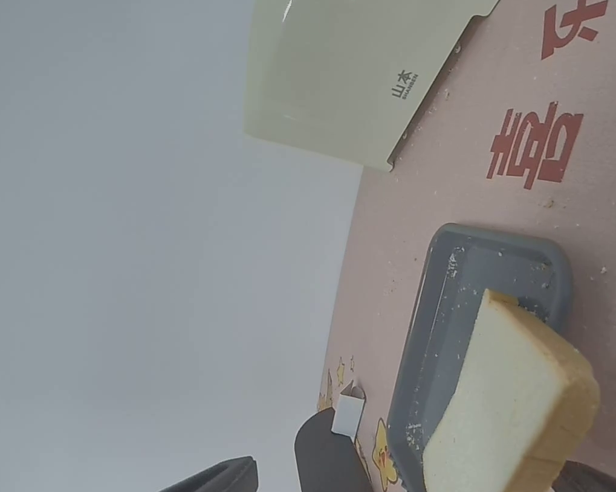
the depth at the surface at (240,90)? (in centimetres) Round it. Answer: 46 cm.
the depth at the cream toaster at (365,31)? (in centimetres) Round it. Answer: 21 cm.
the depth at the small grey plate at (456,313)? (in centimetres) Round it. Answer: 15 cm.
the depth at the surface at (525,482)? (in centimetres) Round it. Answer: 5 cm.
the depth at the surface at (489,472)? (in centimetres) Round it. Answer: 6 cm.
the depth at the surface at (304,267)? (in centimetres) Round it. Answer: 52 cm.
